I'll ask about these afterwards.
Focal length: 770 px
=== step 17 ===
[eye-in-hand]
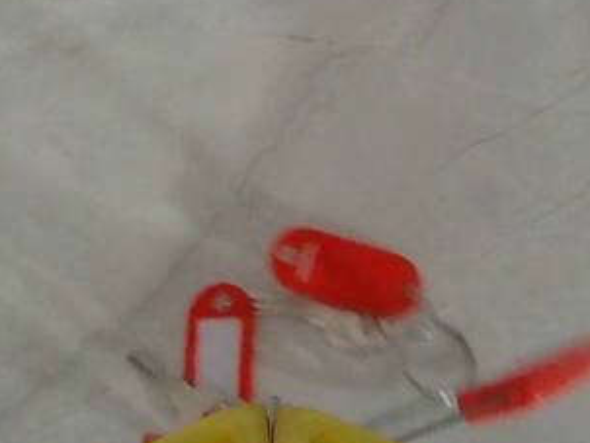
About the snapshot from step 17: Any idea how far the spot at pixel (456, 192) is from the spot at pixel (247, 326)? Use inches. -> 3.2 inches
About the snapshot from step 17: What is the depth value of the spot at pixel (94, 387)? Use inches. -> 9.8 inches
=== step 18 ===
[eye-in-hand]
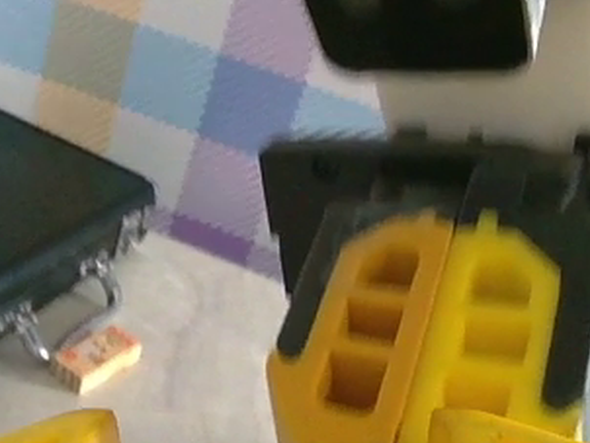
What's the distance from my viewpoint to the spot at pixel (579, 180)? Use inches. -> 5.8 inches
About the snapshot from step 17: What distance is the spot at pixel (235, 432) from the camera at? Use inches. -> 3.4 inches
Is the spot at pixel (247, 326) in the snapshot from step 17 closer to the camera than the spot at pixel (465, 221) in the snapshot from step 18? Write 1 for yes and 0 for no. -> 0
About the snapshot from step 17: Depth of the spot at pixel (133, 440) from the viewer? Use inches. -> 9.5 inches
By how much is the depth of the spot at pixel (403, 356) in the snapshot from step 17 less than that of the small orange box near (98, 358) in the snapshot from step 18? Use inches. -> 11.1 inches
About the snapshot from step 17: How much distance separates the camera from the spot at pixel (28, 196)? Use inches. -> 10.9 inches
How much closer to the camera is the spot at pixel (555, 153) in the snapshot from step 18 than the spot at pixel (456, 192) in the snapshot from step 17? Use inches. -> 3.8 inches
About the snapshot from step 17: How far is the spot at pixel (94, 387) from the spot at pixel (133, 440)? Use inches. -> 0.9 inches
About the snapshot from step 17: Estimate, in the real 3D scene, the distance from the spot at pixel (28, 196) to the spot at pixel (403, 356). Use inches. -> 5.7 inches
